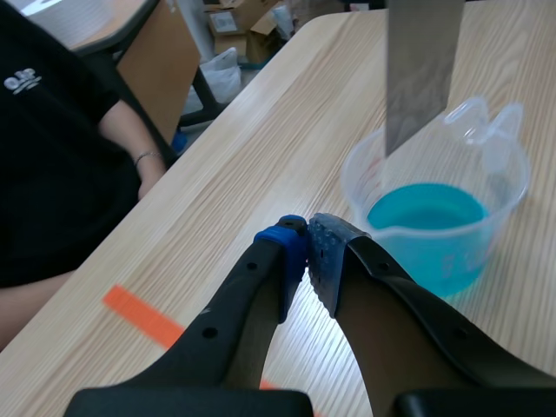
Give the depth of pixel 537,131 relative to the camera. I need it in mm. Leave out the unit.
286
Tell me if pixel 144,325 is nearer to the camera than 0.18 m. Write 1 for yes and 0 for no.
0
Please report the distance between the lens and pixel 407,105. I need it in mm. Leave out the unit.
135
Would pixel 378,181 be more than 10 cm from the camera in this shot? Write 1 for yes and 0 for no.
1
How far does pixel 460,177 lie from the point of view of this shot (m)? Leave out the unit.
0.228
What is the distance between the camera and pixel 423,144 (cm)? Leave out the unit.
22.1
